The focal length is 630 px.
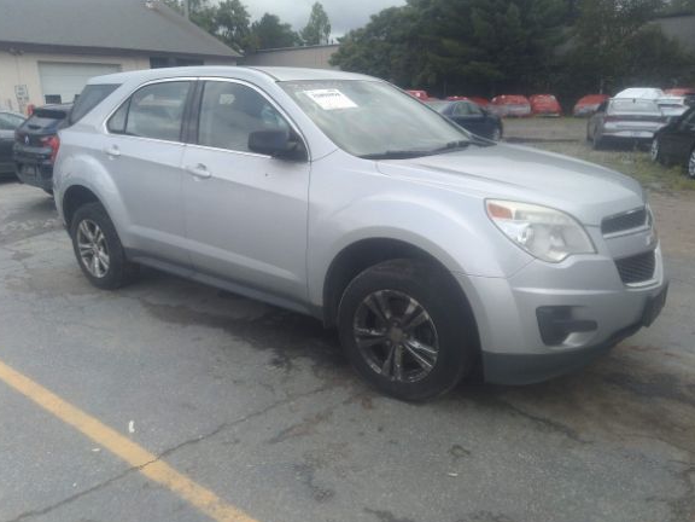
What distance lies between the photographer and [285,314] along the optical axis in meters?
4.94

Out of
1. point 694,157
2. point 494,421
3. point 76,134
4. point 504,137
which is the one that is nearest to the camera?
point 494,421

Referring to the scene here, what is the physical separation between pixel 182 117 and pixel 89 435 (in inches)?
92.6

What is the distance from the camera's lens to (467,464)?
2989mm

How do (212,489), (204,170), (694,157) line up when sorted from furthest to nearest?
(694,157) > (204,170) > (212,489)

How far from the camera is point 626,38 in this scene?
37.8 metres

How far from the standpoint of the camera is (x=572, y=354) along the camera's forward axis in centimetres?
313

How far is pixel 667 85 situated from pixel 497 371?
39.3 metres

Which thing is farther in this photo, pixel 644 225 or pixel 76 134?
pixel 76 134

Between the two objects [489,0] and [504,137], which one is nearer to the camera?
[504,137]

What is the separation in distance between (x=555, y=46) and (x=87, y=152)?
39.1 metres

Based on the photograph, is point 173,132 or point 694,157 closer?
point 173,132

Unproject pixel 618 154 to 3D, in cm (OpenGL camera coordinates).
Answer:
(640, 252, -1504)

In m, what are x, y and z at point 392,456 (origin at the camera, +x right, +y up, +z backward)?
(0.22, -0.95, -3.06)

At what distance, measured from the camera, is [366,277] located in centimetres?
349

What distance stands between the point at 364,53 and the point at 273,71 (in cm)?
4204

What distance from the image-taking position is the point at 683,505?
2.68m

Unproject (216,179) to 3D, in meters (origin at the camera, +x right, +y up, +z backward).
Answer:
(-0.87, 0.54, -4.18)

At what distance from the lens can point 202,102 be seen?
447 centimetres

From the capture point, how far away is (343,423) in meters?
3.36

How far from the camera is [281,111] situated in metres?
3.96

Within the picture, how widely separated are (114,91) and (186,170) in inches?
57.0

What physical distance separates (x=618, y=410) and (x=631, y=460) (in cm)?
50
